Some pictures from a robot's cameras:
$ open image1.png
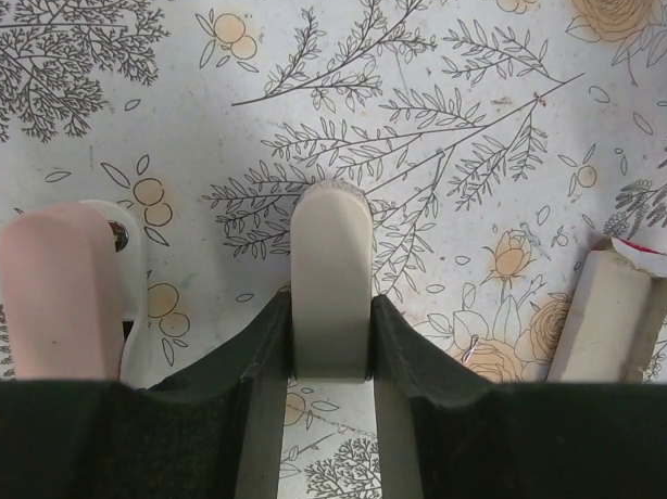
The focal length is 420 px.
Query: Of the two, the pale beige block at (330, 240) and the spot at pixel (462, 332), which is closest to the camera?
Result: The pale beige block at (330, 240).
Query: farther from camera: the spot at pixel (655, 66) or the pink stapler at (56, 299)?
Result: The spot at pixel (655, 66).
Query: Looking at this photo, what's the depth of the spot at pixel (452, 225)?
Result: Around 6.4 in.
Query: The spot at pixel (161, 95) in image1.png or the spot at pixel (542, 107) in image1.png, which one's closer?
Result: The spot at pixel (161, 95) in image1.png.
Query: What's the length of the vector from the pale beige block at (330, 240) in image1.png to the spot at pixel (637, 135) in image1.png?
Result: Around 6.0 in.
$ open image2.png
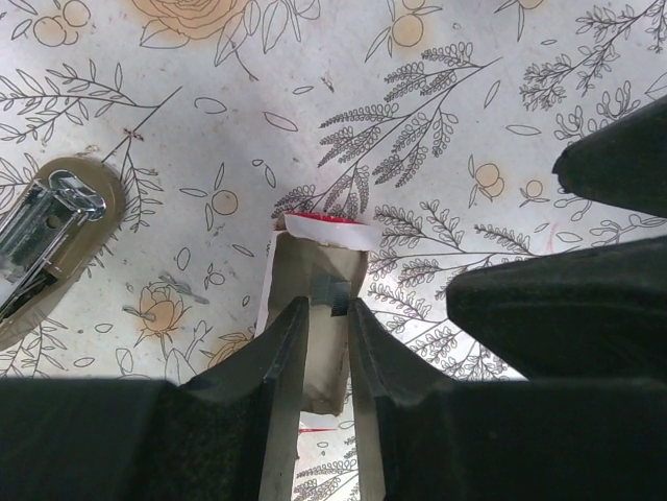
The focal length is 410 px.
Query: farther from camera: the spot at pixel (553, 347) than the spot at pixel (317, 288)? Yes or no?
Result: No.
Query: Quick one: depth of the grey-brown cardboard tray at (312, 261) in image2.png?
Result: Around 5.9 in.
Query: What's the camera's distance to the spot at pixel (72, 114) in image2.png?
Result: Around 5.3 in.
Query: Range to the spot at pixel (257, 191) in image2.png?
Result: Around 5.8 in.
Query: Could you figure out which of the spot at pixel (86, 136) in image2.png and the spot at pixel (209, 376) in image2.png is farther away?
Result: The spot at pixel (86, 136) in image2.png.
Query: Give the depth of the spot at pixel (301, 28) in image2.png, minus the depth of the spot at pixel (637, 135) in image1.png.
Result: -1.4 in.
